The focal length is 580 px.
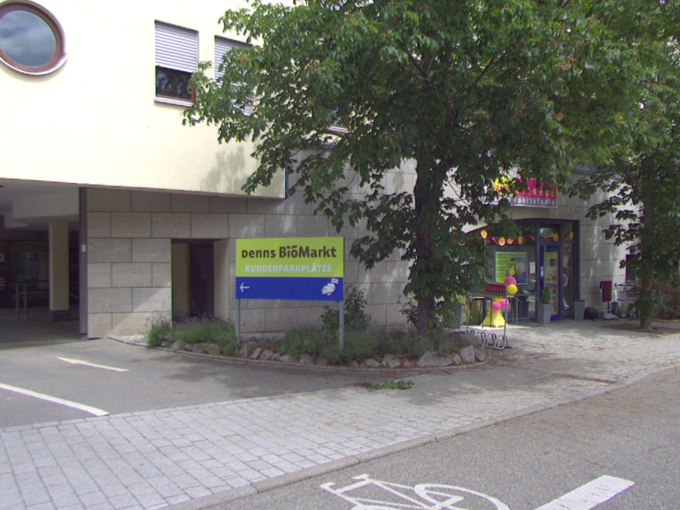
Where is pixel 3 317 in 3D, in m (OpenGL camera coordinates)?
(-9.71, -1.73, -16.82)

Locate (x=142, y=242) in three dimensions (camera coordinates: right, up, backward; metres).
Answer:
(-4.13, 0.25, -12.23)

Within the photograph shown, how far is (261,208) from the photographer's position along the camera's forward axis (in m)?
12.9

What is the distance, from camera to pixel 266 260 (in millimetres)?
9907

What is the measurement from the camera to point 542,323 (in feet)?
50.5

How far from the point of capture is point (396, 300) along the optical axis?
1405 cm

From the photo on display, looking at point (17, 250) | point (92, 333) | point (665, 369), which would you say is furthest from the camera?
point (17, 250)

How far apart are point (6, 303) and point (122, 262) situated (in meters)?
10.5

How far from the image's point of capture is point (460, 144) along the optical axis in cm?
790

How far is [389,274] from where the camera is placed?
14.0 meters

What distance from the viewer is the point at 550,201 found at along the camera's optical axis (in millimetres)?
16178

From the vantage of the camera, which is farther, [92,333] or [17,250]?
[17,250]

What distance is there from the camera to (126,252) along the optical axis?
1214cm

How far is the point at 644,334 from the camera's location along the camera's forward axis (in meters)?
13.8

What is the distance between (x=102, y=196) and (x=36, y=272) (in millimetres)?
12954

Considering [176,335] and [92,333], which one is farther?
[92,333]

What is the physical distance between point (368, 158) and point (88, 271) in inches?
279

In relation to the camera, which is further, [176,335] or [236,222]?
[236,222]

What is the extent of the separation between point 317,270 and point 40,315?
11.4 m

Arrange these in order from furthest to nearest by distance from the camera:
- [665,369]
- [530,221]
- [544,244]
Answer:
1. [530,221]
2. [544,244]
3. [665,369]

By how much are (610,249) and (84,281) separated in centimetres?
1516

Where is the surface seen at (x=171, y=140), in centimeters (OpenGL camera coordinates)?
(-331, 217, -1147)

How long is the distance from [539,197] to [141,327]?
424 inches
